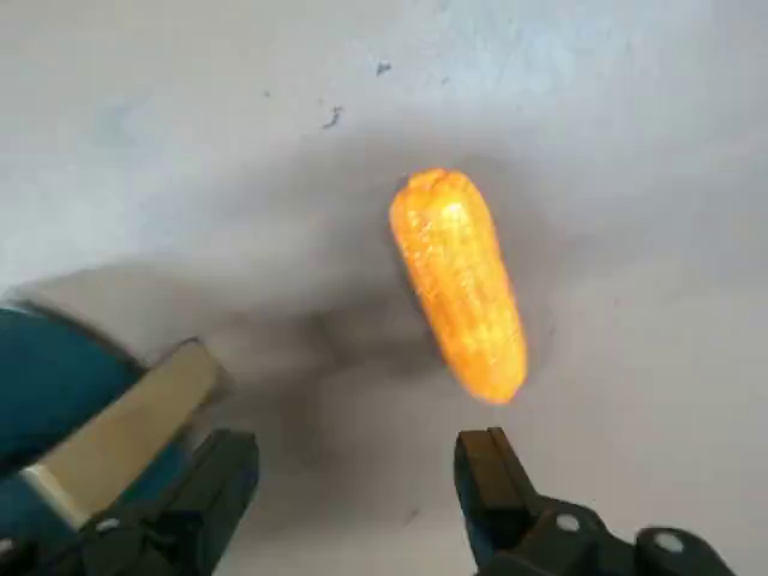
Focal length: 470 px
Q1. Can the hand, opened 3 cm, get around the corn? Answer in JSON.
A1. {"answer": false}

